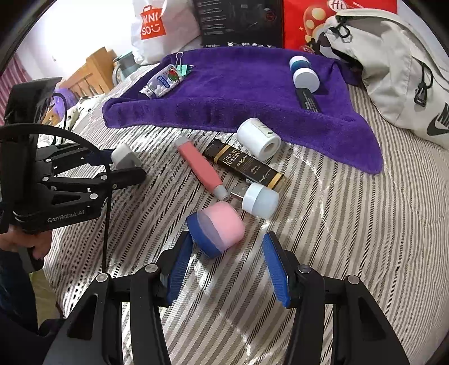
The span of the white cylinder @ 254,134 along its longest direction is 4.0 cm.
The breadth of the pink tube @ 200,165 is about 1.6 cm.
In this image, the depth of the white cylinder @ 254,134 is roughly 13.9 cm.
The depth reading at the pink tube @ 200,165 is 15.1 cm.
